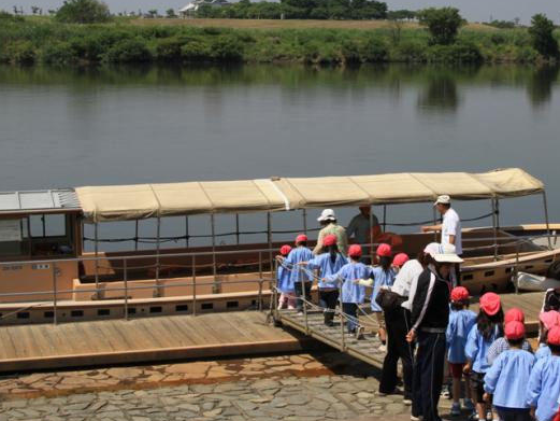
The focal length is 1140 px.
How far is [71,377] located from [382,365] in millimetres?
3929

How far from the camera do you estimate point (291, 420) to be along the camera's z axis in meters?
12.1

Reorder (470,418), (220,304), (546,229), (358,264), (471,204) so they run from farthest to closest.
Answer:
(471,204)
(546,229)
(220,304)
(358,264)
(470,418)

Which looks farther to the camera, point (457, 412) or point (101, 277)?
point (101, 277)

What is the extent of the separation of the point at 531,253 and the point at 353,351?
714cm

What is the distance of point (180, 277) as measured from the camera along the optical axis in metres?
17.8

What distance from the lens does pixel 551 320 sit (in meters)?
10.1

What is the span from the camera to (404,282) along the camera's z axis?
11304 mm

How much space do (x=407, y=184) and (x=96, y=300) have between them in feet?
17.8

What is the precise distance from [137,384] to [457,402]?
415 centimetres

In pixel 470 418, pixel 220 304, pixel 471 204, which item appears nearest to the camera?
pixel 470 418

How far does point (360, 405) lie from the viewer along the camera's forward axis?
12.5 m

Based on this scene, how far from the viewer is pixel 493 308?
10.6 metres

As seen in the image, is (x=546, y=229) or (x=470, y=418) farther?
(x=546, y=229)

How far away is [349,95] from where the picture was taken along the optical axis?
7190 cm

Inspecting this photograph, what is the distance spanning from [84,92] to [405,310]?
60.5 meters

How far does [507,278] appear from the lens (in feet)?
61.0

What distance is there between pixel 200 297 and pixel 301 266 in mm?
2387

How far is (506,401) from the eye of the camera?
32.1ft

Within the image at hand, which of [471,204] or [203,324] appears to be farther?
[471,204]

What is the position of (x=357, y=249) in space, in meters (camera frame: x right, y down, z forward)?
(0.90, 0.45, 13.24)

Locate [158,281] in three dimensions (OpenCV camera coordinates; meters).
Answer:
(-1.84, 1.07, 17.37)

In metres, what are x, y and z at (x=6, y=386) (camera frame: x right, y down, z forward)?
(-3.19, 2.05, 13.49)
